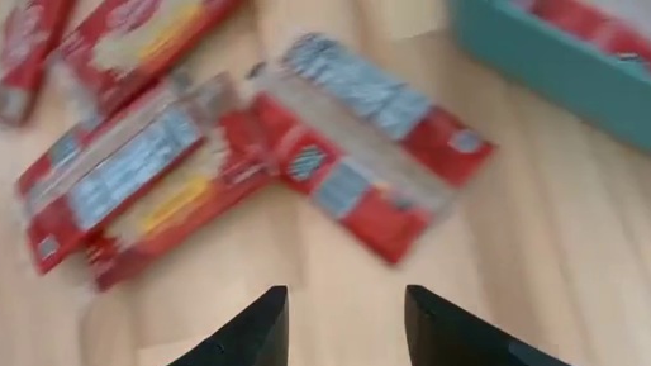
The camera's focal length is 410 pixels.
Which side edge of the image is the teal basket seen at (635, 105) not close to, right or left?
Left.
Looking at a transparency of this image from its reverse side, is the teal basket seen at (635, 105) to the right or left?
Left.
